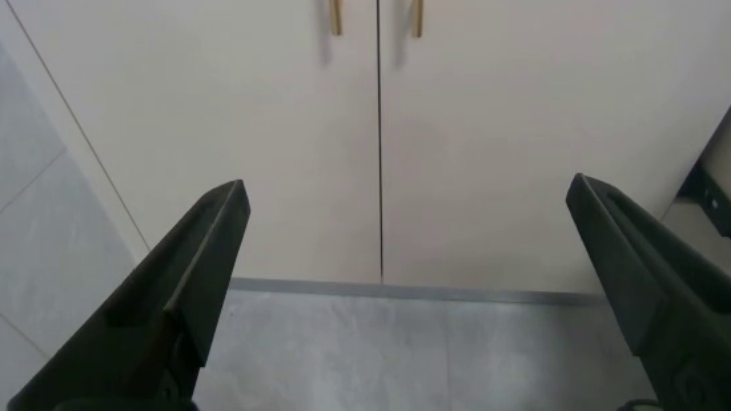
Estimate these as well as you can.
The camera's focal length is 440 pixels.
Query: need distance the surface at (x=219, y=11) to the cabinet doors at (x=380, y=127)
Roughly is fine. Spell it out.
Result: twenty-three centimetres
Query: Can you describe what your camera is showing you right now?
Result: I'm facing a pair of plain, pale doors that meet at a dark vertical gap, each with a slim gold-coloured handle near the top of the view. Below them is a grey strip and a grey tiled surface. My two dark gripper fingers reach in from the lower left and right, with nothing held between them.
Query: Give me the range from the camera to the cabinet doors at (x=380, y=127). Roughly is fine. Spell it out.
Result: fifty-six centimetres
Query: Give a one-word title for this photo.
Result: Cupboard
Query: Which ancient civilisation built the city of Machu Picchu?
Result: Machu Picchu was built by the Inca in the fifteenth century.
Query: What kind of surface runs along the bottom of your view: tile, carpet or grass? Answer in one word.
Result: Tile
